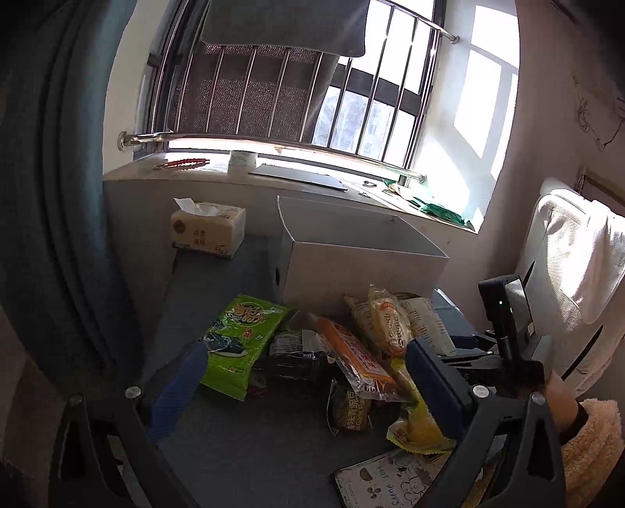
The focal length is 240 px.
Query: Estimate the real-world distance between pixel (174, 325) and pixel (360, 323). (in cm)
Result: My estimate is 24.4 centimetres.
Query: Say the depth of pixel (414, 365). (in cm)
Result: Roughly 9.3 centimetres.
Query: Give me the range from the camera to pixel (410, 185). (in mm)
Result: Roughly 1102 millimetres.
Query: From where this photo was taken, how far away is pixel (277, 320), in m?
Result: 0.282 metres or so.
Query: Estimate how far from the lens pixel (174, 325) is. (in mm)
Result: That's 279 millimetres.
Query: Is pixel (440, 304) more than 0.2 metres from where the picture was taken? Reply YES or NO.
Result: YES
